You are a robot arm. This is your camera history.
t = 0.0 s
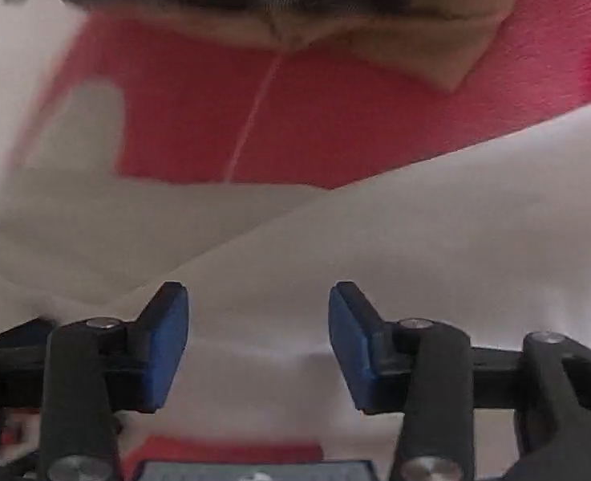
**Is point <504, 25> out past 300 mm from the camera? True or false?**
false

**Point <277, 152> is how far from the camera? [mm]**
227

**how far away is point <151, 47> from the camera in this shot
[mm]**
281

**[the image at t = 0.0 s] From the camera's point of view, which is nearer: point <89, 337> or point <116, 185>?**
point <89, 337>

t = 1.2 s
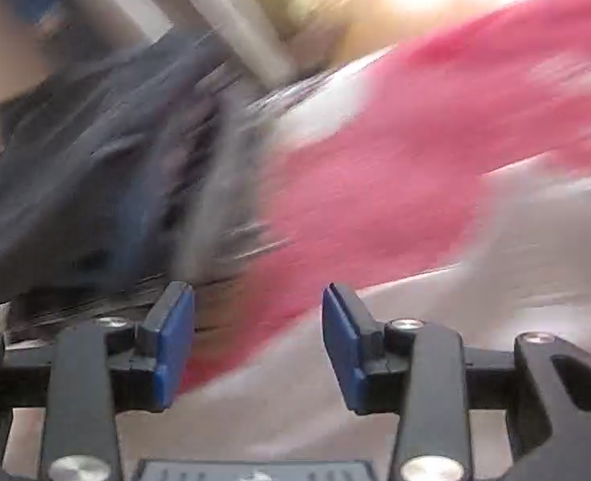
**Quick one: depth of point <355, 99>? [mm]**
567

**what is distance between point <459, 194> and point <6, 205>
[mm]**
372

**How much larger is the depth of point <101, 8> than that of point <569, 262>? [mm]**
1029

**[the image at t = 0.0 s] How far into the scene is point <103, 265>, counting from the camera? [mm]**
246

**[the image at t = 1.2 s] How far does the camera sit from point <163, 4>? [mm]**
1476

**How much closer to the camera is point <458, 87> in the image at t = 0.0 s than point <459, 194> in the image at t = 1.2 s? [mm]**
213

